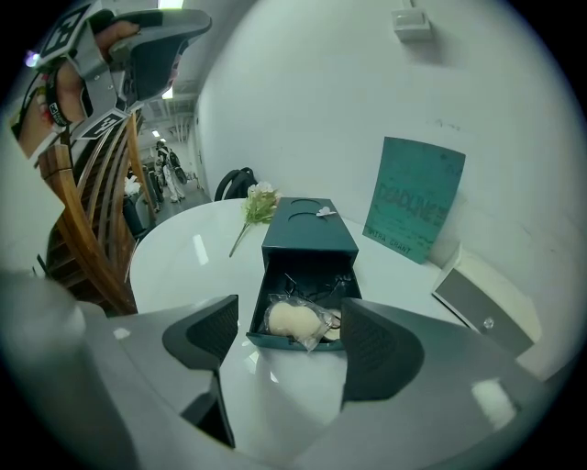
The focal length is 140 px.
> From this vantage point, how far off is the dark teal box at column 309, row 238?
8.8 inches
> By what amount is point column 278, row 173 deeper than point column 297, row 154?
5.5 inches
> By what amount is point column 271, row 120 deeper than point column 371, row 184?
8.0 inches
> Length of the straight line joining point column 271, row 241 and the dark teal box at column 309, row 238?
2.4 inches
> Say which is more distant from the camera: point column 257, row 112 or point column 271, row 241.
Point column 257, row 112
